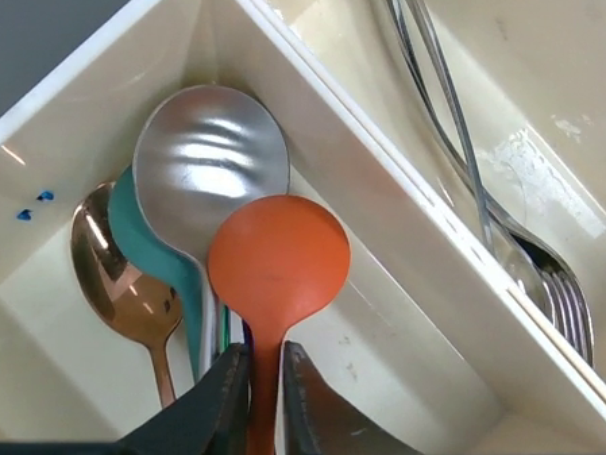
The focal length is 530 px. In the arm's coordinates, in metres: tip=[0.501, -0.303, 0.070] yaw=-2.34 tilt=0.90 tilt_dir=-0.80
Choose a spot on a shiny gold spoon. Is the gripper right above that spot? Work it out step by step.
Shiny gold spoon: pixel (139, 307)
Where the gripper would land: (262, 356)
Gap right in the picture: about -0.041 m
Gap up in the picture: about 0.013 m
Picture right, in the arm's axes = (cos(yaw), sin(yaw)) = (cos(-2.34), sin(-2.34)) = (-0.696, -0.718)
Picture up, in the arm's axes = (-sin(yaw), cos(yaw)) = (0.718, -0.696)
Move = gap right * picture right + gap up * picture up = -0.041 * (-0.696, -0.718) + 0.013 * (0.718, -0.696) = (0.038, 0.020) m
New position = tip + move = (0.501, -0.303) + (0.038, 0.020) = (0.539, -0.283) m
Length of the move = sqrt(0.038^2 + 0.020^2) = 0.043 m
Lined up (within 0.02 m)? 0.043 >= 0.02, so no
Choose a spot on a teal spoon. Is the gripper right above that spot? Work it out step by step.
Teal spoon: pixel (136, 241)
Where the gripper would land: (262, 356)
Gap right in the picture: about -0.038 m
Gap up in the picture: about 0.033 m
Picture right, in the arm's axes = (cos(yaw), sin(yaw)) = (cos(-2.34), sin(-2.34)) = (-0.696, -0.718)
Picture up, in the arm's axes = (-sin(yaw), cos(yaw)) = (0.718, -0.696)
Move = gap right * picture right + gap up * picture up = -0.038 * (-0.696, -0.718) + 0.033 * (0.718, -0.696) = (0.050, 0.004) m
New position = tip + move = (0.501, -0.303) + (0.050, 0.004) = (0.551, -0.299) m
Length of the move = sqrt(0.050^2 + 0.004^2) = 0.050 m
Lined up (within 0.02 m)? 0.050 >= 0.02, so no
